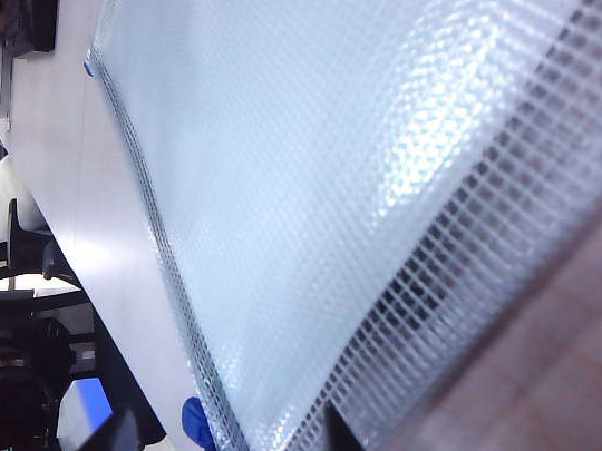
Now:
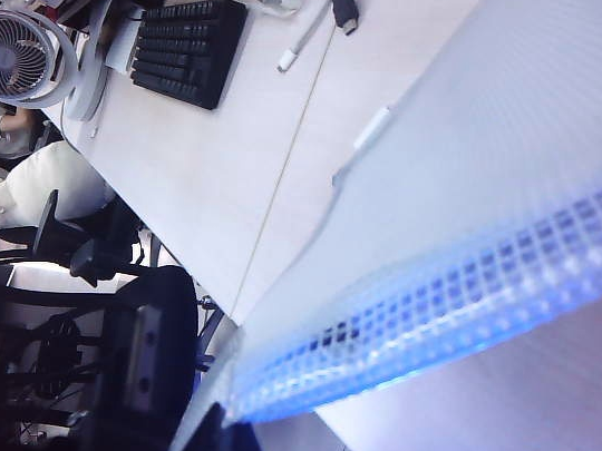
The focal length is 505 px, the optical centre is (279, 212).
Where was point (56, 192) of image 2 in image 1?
[14, 201]
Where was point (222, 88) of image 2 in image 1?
[54, 26]
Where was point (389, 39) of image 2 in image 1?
out of view
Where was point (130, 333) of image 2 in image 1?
moved
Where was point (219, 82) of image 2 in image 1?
[48, 20]
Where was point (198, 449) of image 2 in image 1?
on the gripper
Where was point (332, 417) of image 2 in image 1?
[122, 344]
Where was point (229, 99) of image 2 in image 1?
[59, 35]
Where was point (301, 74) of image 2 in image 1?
out of view
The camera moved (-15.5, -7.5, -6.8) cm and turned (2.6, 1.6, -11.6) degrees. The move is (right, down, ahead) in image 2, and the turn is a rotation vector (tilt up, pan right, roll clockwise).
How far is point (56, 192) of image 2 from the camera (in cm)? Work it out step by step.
Match in image 1: (14, 201)
Lens distortion: small
With the camera's turn undone = (14, 201) rotated by (-2.6, -1.6, 11.6) degrees = (2, 169)
Disparity in x = 2 - 56 = -54 px
Pixels from centre = 2 - 279 = -277 px
Depth = (focal length * move right - pixels from centre * move ahead) / disparity = (505 * (-15.5) - (-277) * (-6.8)) / (-54) = (-7827.5 - 1883.6) / (-54) = -9711.1 / (-54) = 179.8 cm
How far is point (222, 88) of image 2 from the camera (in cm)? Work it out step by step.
Match in image 1: (54, 26)
Lens distortion: small
With the camera's turn undone = (54, 26) rotated by (-2.6, -1.6, 11.6) degrees = (81, 7)
Disparity in x = 81 - 222 = -141 px
Pixels from centre = 81 - 279 = -198 px
Depth = (focal length * move right - pixels from centre * move ahead) / disparity = (505 * (-15.5) - (-198) * (-6.8)) / (-141) = (-7827.5 - 1346.4) / (-141) = -9173.9 / (-141) = 65.1 cm
